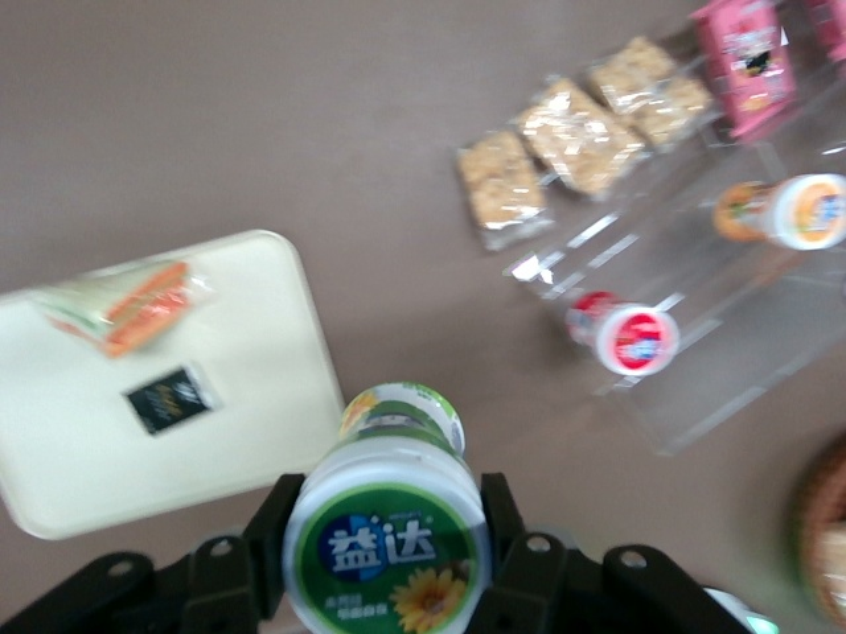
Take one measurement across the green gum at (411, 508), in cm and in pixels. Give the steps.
Actual size ≈ 4.6 cm
Edges: (294, 508), (481, 508)
Size in pixels = 481 - 294 = 187 px
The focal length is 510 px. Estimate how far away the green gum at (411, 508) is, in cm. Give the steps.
Distance from the camera = focal length × actual size / size in pixels = 510 × 4.6 / 187 = 12.5 cm
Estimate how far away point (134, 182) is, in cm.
50.6
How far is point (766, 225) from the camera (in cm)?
38.6
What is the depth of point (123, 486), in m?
0.563
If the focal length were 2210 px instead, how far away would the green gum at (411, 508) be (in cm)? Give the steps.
Distance from the camera = focal length × actual size / size in pixels = 2210 × 4.6 / 187 = 54.4 cm
